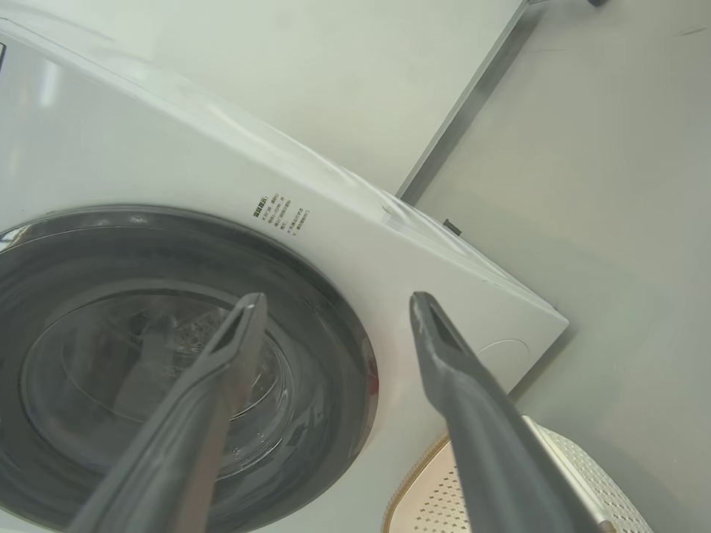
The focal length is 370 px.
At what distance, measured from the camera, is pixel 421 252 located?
0.415 meters

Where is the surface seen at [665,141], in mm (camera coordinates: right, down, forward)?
(438, -178, 520)

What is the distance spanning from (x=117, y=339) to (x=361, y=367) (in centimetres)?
29.5

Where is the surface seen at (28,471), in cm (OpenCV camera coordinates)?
(-40.3, 25.2, 41.1)

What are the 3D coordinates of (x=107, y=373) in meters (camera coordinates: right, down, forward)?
(-0.314, 0.135, 0.444)

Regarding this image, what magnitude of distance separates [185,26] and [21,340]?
718mm

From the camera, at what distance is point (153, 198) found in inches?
13.41

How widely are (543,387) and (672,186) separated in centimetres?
32.5

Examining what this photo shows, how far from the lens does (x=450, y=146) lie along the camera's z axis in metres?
1.094

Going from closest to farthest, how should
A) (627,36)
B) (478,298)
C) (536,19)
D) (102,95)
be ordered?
(102,95)
(478,298)
(627,36)
(536,19)

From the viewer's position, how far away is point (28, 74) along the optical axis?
0.286 metres

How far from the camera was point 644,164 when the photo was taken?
1.758 ft

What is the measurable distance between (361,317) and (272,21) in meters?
0.721

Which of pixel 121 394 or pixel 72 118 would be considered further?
pixel 121 394

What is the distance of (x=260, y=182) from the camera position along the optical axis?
0.353 metres

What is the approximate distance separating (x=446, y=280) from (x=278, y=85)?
0.673 metres

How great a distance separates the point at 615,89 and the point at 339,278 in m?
0.607

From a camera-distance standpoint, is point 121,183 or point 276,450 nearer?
point 121,183

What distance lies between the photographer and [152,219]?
1.106 ft

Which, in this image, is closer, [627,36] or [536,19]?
[627,36]

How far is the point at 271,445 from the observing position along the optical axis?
0.491 metres

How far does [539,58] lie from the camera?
875 millimetres

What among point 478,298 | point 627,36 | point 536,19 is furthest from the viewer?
point 536,19
